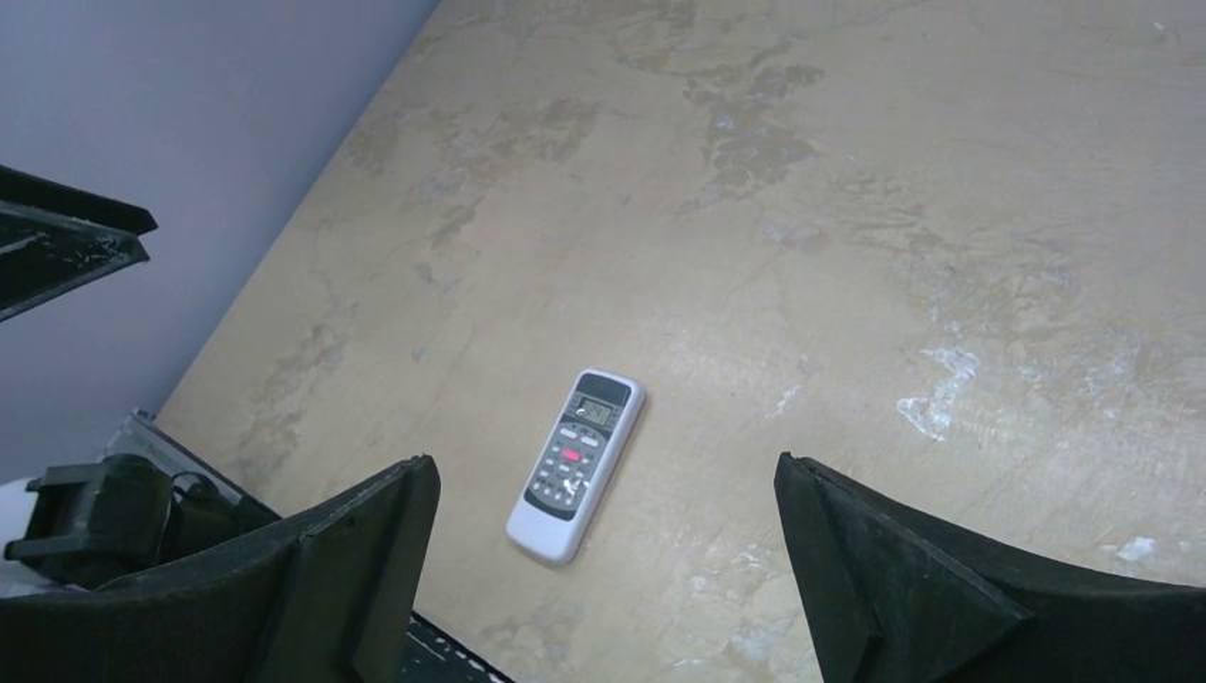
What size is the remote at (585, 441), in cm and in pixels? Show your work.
Actual size: about 13.4 cm
Edges: (533, 554), (617, 375)
Size in pixels = sqrt((617 - 533)^2 + (554 - 375)^2) = 198 px
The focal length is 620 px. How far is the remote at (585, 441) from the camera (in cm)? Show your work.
Depth = focal length * actual size / size in pixels = 620 * 13.4 / 198 = 42.0 cm
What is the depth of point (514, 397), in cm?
49.5
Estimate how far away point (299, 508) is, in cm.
53.9
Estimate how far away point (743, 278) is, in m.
0.456
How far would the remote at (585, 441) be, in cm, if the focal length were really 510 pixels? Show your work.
Depth = focal length * actual size / size in pixels = 510 * 13.4 / 198 = 34.5 cm
